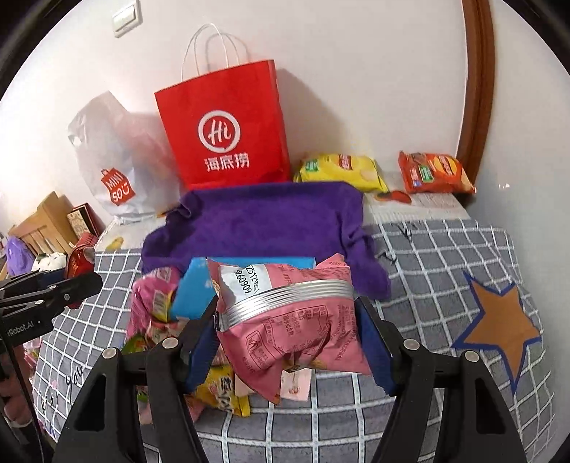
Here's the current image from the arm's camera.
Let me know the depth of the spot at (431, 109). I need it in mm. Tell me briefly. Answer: About 386 millimeters.
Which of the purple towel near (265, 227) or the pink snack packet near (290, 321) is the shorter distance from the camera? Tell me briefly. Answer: Closer: the pink snack packet
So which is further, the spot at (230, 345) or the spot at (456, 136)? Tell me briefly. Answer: Looks like the spot at (456, 136).
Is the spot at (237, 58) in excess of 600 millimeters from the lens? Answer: No.
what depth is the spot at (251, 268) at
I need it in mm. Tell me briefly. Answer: Around 103 millimeters.
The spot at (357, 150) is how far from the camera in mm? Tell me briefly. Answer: Close to 485 millimeters.
